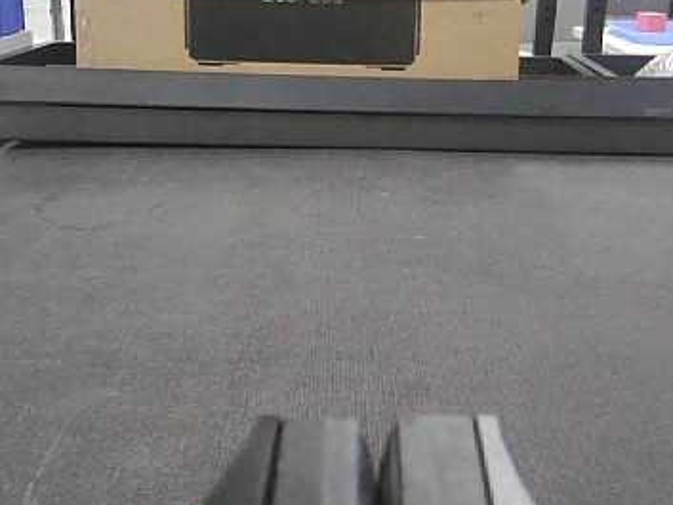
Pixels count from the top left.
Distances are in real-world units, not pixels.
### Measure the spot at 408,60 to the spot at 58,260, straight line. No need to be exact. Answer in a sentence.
From the spot at 408,60 to the spot at 58,260 it is 45 cm.

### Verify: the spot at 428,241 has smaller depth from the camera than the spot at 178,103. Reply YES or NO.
YES

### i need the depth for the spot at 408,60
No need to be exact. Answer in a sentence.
The range from the camera to the spot at 408,60 is 96 cm.

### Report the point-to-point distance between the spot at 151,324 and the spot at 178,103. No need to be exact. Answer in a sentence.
The segment joining the spot at 151,324 and the spot at 178,103 has a length of 43 cm.

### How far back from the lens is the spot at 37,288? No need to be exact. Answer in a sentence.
The z-distance from the camera to the spot at 37,288 is 62 cm.

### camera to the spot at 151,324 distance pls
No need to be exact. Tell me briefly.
The spot at 151,324 is at a depth of 56 cm.

